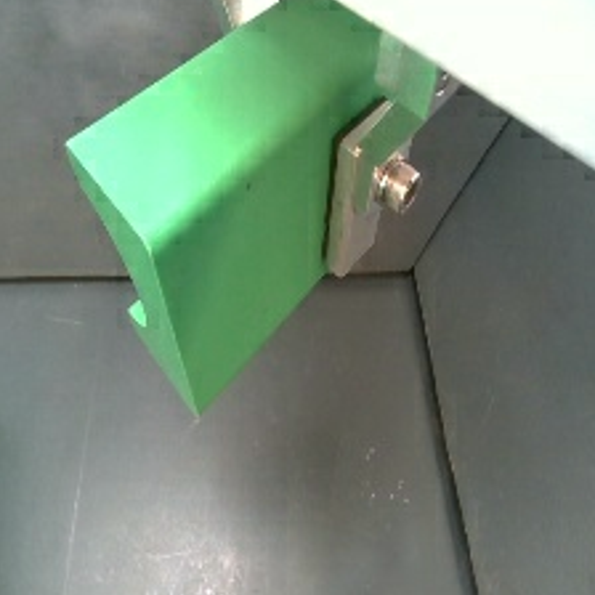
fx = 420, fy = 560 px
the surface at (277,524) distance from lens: 0.267 m.
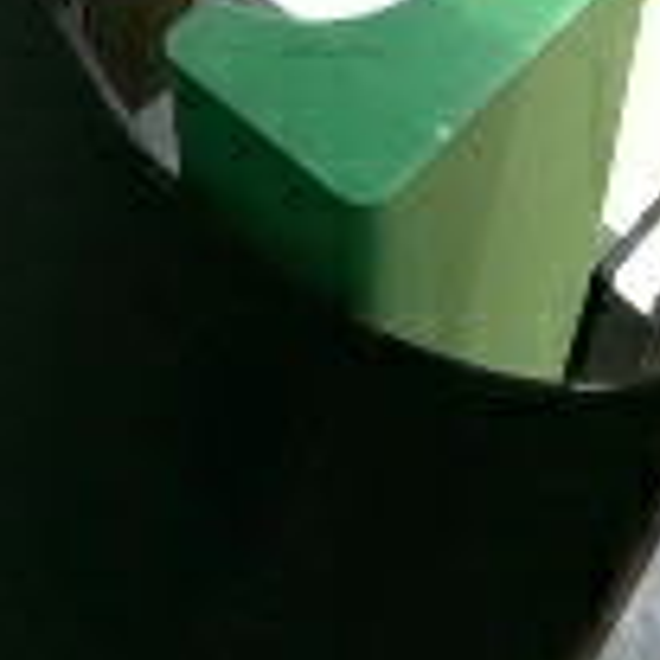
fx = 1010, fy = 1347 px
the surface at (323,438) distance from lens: 0.109 m.
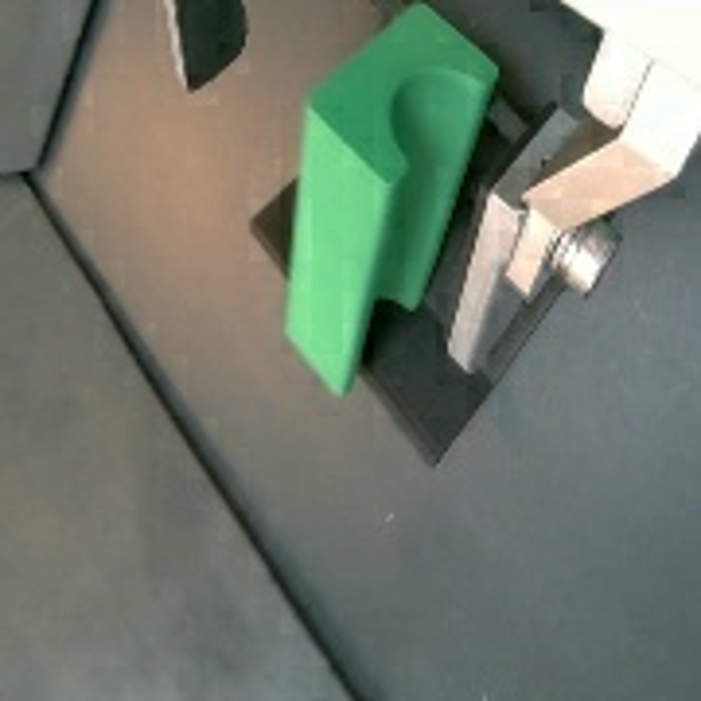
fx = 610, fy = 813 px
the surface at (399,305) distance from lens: 0.282 m.
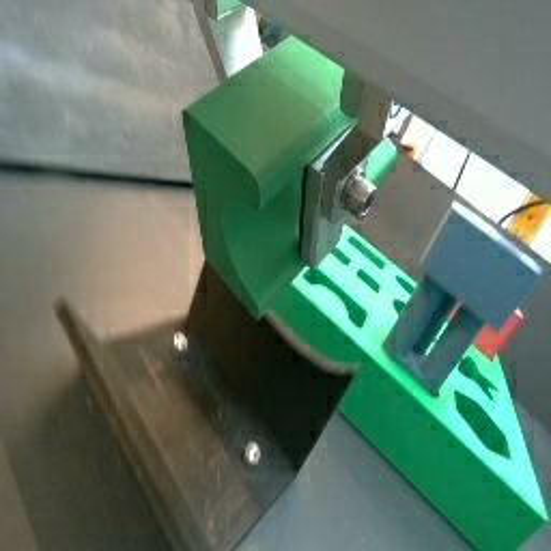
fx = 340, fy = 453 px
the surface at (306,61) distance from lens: 0.127 m.
